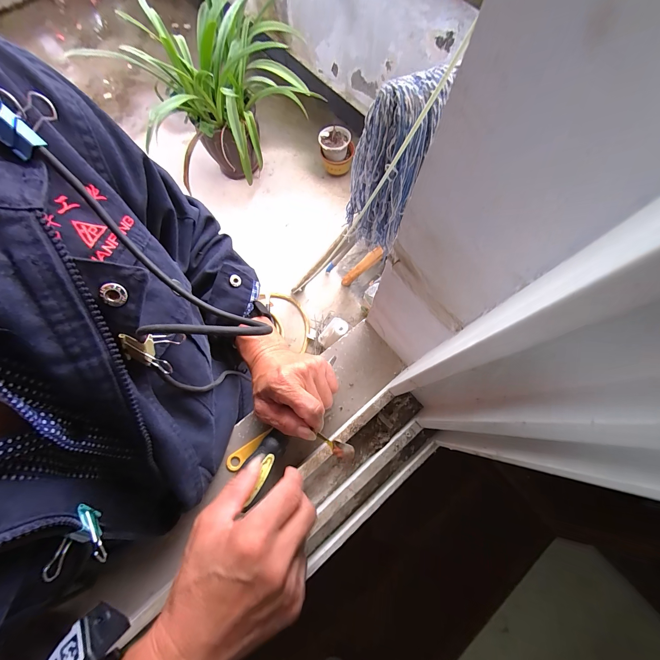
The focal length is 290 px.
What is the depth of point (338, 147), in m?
1.480
